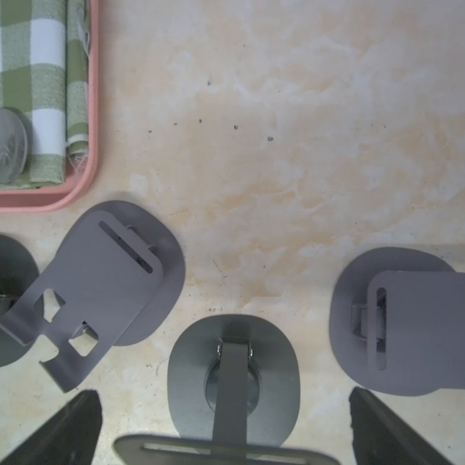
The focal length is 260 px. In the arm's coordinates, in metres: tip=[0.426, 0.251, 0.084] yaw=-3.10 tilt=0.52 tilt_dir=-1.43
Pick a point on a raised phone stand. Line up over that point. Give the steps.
Raised phone stand: pixel (270, 362)
Spot straight below the gripper: (233, 346)
Error right in the picture ≈ 0.022 m
Error up in the picture ≈ -0.011 m
Picture right, in the arm's axes = (cos(yaw), sin(yaw)) = (cos(-3.10), sin(-3.10)) = (-0.999, -0.042)
Picture up, in the arm's axes = (-sin(yaw), cos(yaw)) = (0.042, -0.999)
Move = error right · picture right + error up · picture up = 0.022 · (-0.999, -0.042) + (-0.011) · (0.042, -0.999) = (-0.022, 0.010) m
Goal = tip + move = (0.426, 0.251) + (-0.022, 0.010) = (0.404, 0.261) m
Distance to move = √((-0.022)² + 0.010²) = 0.024 m
Lined up to begin with (within 0.02 m)? 0.024 ≥ 0.02, so no
